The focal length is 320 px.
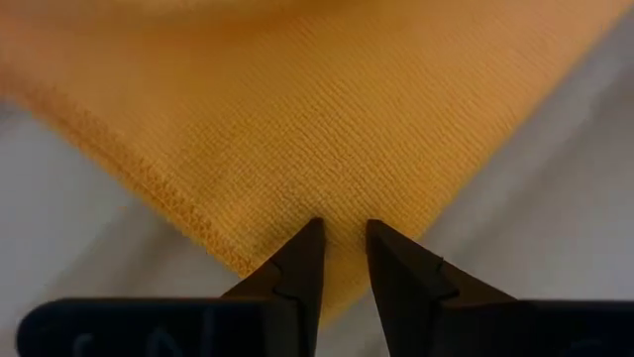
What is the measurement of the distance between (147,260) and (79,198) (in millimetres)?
26

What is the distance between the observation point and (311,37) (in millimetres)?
105

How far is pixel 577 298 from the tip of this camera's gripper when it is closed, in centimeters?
8.7

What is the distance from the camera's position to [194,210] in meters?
0.094

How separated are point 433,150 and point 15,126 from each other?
0.122 m

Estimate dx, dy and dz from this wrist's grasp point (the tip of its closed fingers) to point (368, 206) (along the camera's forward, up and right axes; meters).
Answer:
(-0.010, 0.011, 0.005)

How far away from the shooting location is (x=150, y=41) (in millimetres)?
101

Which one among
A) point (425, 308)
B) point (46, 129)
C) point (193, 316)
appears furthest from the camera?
point (46, 129)

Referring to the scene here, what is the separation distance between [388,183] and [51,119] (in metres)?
0.100

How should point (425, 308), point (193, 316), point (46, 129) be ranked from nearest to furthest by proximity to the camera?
point (193, 316) < point (425, 308) < point (46, 129)

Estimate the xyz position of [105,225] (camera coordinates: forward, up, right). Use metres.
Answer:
(0.093, -0.013, -0.063)

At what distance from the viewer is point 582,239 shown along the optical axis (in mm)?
111

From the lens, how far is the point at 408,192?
0.100 m

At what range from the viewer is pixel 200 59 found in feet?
0.340

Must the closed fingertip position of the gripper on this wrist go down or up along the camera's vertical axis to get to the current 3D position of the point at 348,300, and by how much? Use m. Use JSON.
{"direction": "down", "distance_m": 0.018}

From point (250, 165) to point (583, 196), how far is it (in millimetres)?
113

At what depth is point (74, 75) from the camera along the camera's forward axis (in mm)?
95

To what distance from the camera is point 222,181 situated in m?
0.097

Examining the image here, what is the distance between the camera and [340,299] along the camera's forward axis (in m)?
0.100

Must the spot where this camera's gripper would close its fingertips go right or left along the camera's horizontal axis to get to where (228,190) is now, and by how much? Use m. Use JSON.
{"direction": "left", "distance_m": 0.038}

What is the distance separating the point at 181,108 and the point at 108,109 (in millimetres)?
21

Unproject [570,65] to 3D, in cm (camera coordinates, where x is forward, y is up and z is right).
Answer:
(10.4, 3.8, 8.2)

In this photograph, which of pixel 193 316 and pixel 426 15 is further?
pixel 426 15

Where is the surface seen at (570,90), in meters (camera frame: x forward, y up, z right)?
(0.104, 0.030, 0.083)

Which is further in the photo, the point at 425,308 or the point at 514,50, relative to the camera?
the point at 514,50

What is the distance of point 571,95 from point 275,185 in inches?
3.97

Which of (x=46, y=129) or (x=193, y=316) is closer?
(x=193, y=316)
